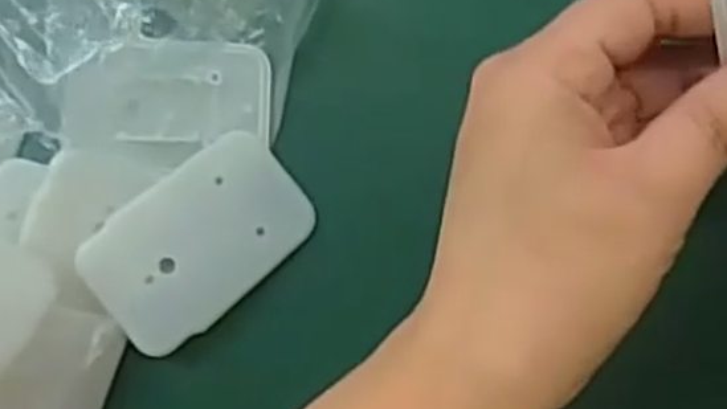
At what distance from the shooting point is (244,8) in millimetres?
334

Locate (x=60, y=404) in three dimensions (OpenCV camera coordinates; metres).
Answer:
(-0.095, 0.062, 0.332)

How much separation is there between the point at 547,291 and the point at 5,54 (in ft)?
0.693

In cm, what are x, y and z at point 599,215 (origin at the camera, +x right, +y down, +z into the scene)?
(5.0, 0.2, 22.2)

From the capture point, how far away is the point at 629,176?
0.228 metres

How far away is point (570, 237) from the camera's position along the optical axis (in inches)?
8.70

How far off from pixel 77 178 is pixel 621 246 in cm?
17.6

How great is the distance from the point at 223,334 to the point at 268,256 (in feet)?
0.099

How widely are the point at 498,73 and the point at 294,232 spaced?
0.381 feet

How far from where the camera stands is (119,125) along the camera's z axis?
13.42 inches

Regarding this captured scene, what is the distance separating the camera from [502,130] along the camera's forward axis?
235 millimetres

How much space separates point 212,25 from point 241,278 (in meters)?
0.082

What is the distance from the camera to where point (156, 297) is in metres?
0.328

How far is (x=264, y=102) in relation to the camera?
1.087ft

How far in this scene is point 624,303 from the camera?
0.751ft

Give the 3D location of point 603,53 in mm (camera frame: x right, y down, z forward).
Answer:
(55, -35, 237)

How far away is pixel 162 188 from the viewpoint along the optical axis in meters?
0.326

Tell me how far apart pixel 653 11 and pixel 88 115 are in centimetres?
18.9
